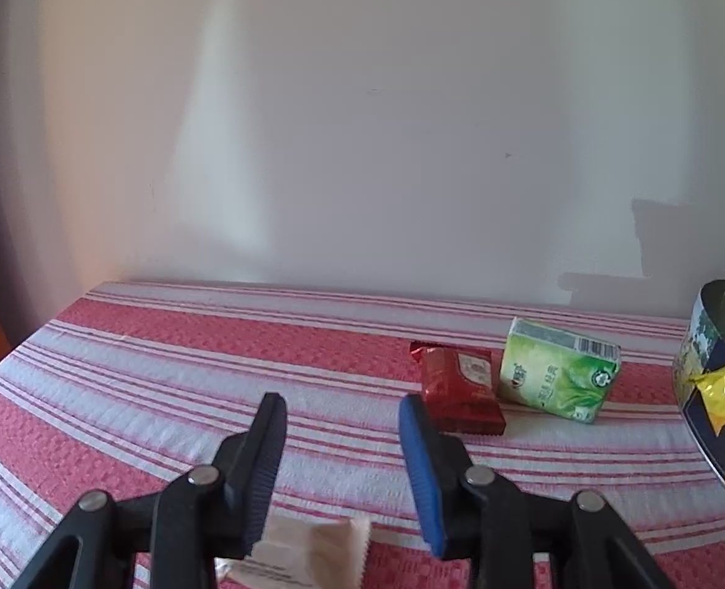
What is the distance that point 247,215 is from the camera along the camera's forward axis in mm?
368

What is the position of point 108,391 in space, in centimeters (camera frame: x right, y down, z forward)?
(-19.4, 7.3, 23.6)

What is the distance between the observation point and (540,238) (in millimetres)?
321

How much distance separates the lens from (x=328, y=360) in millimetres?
275

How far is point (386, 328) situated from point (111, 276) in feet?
1.305

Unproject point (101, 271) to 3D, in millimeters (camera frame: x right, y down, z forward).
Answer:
(-370, -36, 447)

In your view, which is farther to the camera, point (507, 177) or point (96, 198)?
point (96, 198)

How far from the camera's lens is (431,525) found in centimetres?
6.9

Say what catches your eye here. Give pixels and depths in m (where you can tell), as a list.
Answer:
- green tissue pack [559,376]: 0.197 m
- red wrapper [460,388]: 0.203 m
- beige sachet [315,567]

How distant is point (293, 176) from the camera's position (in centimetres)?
34.1

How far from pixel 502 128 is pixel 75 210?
53.2cm

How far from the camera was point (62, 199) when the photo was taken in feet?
1.329

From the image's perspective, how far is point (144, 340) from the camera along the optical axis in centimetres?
29.8

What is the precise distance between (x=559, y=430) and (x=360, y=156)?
26.8 cm

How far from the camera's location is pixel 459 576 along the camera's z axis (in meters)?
0.129

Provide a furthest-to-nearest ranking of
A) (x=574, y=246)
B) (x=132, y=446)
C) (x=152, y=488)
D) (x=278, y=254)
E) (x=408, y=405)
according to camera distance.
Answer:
(x=278, y=254) → (x=574, y=246) → (x=132, y=446) → (x=152, y=488) → (x=408, y=405)

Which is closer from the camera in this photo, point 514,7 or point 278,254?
point 514,7

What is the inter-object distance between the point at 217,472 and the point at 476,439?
170 millimetres
